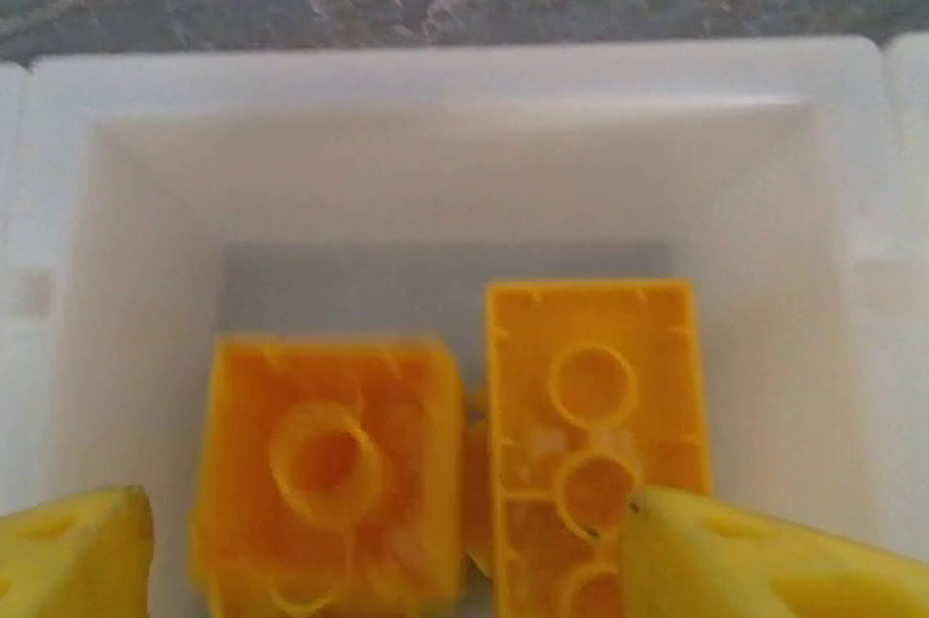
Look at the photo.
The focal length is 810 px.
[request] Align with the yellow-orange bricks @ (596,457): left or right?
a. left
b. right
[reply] b
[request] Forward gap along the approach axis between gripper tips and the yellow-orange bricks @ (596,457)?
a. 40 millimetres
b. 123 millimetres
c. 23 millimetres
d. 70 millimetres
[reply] c
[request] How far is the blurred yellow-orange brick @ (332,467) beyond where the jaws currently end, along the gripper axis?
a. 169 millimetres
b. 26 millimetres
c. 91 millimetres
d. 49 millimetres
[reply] b
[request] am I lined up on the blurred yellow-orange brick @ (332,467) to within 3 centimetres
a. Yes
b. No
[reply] a
